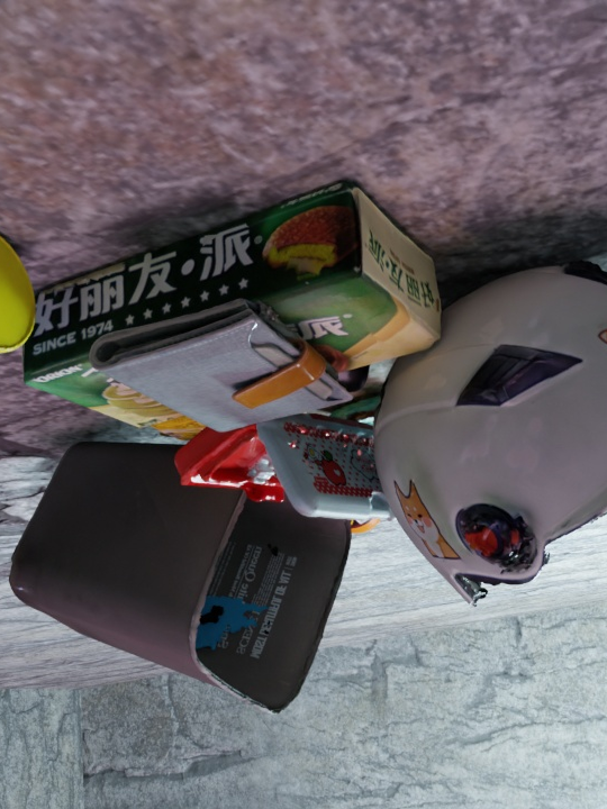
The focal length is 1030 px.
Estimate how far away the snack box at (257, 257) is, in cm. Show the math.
Opposite edges: (36, 389), (424, 251)
Real size ≈ 25.5 cm
Apparent size = √((424 − 36)² + (389 − 251)²) = 412 px
Depth = focal length × real size ÷ apparent size = 1030 × 25.5 ÷ 412 = 63.8 cm
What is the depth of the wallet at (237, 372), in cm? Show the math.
Opposite edges: (90, 352), (351, 398)
Real size ≈ 15.4 cm
Apparent size = √((351 − 90)² + (398 − 352)²) = 265 px
Depth = focal length × real size ÷ apparent size = 1030 × 15.4 ÷ 265 = 59.9 cm
